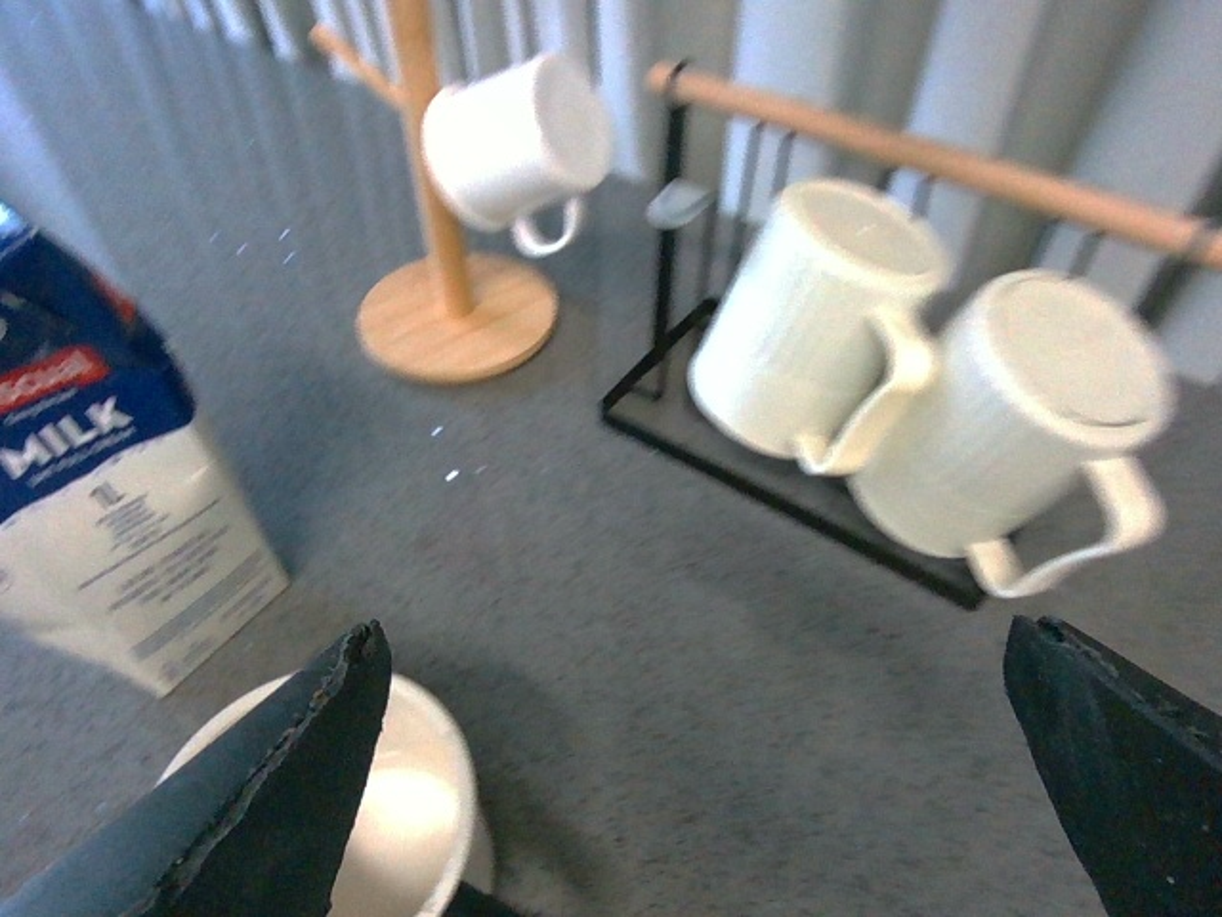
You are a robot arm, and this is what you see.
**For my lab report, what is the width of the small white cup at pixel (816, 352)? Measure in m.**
0.091 meters

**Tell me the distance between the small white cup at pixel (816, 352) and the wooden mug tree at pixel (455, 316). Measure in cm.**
27.4 centimeters

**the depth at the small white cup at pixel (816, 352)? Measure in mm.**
307 millimeters

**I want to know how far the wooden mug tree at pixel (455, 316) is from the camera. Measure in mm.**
501 millimeters

